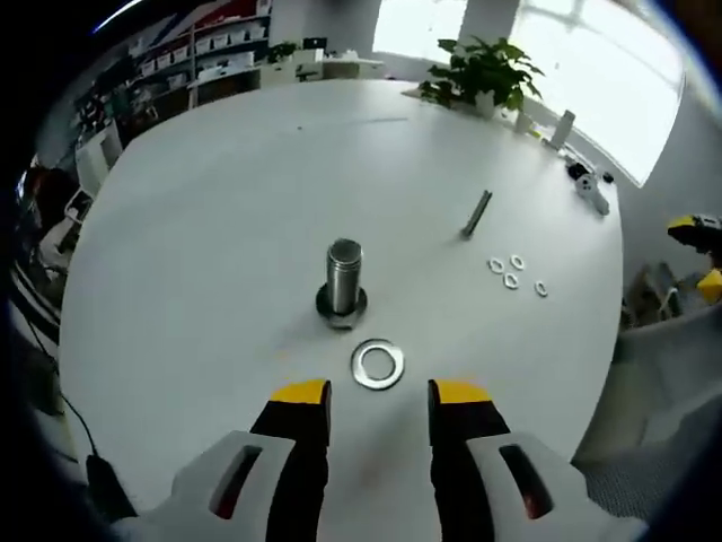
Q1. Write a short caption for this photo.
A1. A gripper faces an upright bolt and some metal rings on a white tabletop.

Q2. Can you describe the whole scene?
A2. A gripper with yellow-tipped black fingers reaches over a white table. A thick bolt stands on its head near a metal washer, with a thinner bolt and four small rings further to the right. Behind them are a leafy green plant, bright windows and shelves.

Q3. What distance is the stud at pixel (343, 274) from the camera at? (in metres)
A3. 0.124 metres

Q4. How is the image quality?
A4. Slightly soft, with strong fisheye distortion

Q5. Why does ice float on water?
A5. Water expands as it freezes, making ice less dense than liquid water.

